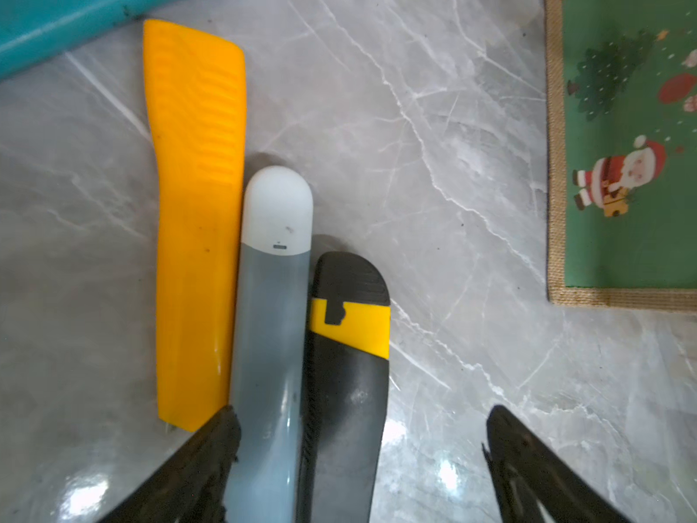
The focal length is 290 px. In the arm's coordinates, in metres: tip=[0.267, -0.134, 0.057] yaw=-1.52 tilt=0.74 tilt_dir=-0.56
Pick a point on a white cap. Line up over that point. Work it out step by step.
White cap: pixel (278, 209)
Where the gripper would land: (326, 394)
Error right in the image: about -0.023 m
Error up in the image: about 0.071 m
Image right, in the arm's axes = (cos(yaw), sin(yaw)) = (cos(-1.52), sin(-1.52)) = (0.051, -0.999)
Image up, in the arm's axes = (-sin(yaw), cos(yaw)) = (0.999, 0.051)
Move = error right * image right + error up * image up = -0.023 * (0.051, -0.999) + 0.071 * (0.999, 0.051) = (0.070, 0.027) m
Target = tip + move = (0.267, -0.134) + (0.070, 0.027) = (0.337, -0.107) m
Length of the move = sqrt(0.070^2 + 0.027^2) = 0.075 m
Lined up before moving (within 0.02 m)? 0.075 >= 0.02, so no
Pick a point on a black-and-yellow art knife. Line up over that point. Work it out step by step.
Black-and-yellow art knife: pixel (343, 385)
Where the gripper would land: (326, 394)
Error right in the image: about 0.006 m
Error up in the image: about 0.004 m
Image right, in the arm's axes = (cos(yaw), sin(yaw)) = (cos(-1.52), sin(-1.52)) = (0.051, -0.999)
Image up, in the arm's axes = (-sin(yaw), cos(yaw)) = (0.999, 0.051)
Move = error right * image right + error up * image up = 0.006 * (0.051, -0.999) + 0.004 * (0.999, 0.051) = (0.004, -0.006) m
Target = tip + move = (0.267, -0.134) + (0.004, -0.006) = (0.271, -0.140) m
Length of the move = sqrt(0.004^2 + (-0.006)^2) = 0.007 m
Lined up before moving (within 0.02 m)? 0.007 < 0.02, so yes
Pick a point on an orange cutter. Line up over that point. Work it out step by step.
Orange cutter: pixel (196, 227)
Where the gripper would land: (326, 394)
Error right in the image: about -0.052 m
Error up in the image: about 0.063 m
Image right, in the arm's axes = (cos(yaw), sin(yaw)) = (cos(-1.52), sin(-1.52)) = (0.051, -0.999)
Image up, in the arm's axes = (-sin(yaw), cos(yaw)) = (0.999, 0.051)
Move = error right * image right + error up * image up = -0.052 * (0.051, -0.999) + 0.063 * (0.999, 0.051) = (0.060, 0.055) m
Target = tip + move = (0.267, -0.134) + (0.060, 0.055) = (0.327, -0.079) m
Length of the move = sqrt(0.060^2 + 0.055^2) = 0.081 m
Lined up before moving (within 0.02 m)? 0.081 >= 0.02, so no
